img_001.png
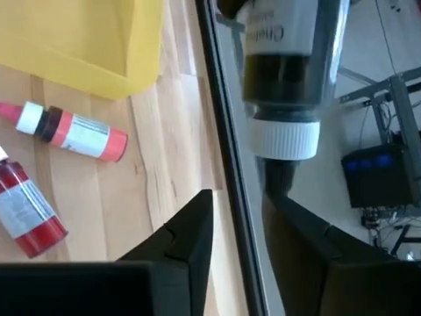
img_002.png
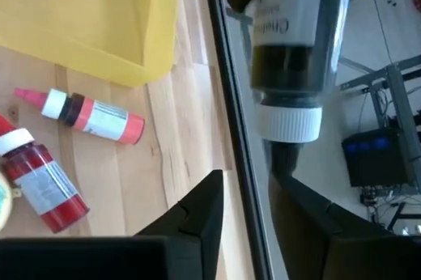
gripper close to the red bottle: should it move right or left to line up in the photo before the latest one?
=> left
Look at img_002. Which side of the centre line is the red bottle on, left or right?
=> left
